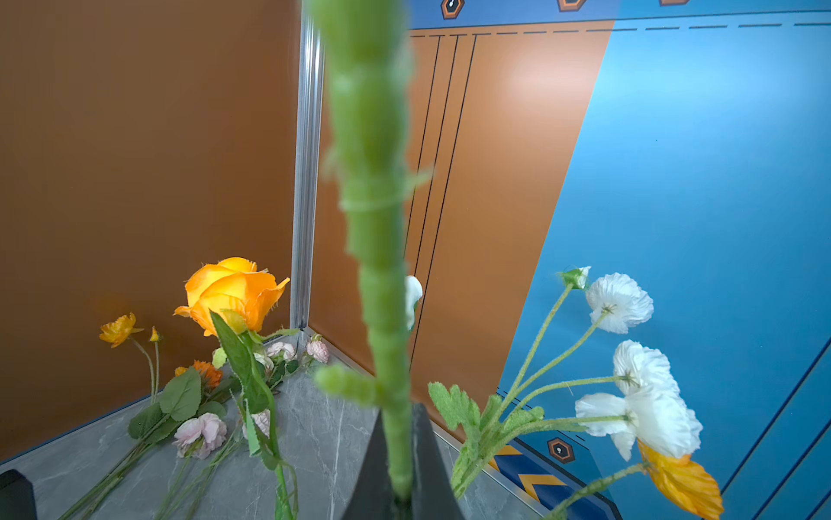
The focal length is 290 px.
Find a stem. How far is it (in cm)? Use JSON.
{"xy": [151, 362], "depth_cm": 63.1}
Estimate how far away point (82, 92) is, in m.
0.453
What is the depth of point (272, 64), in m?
0.660
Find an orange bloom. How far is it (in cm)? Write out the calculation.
Location: (682, 479)
Endpoints: (665, 495), (695, 462)
Span in the image = √((695 - 665)² + (495 - 462)²) = 45 px
Real span ≈ 2.7 cm
Depth = focal length × real span / span in the image = 290 × 2.7 / 45 = 17.4 cm
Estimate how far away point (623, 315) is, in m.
0.282
